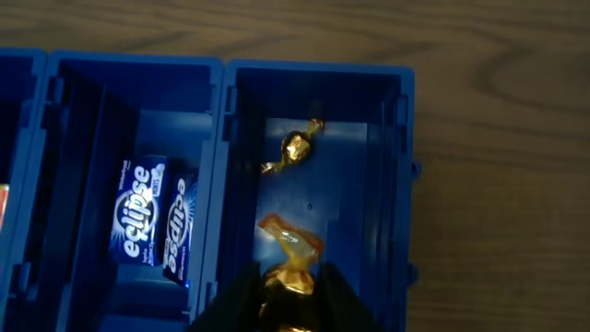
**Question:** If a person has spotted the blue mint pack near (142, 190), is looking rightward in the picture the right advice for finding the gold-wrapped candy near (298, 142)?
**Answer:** Yes.

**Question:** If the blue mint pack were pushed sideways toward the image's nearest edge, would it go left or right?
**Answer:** Left.

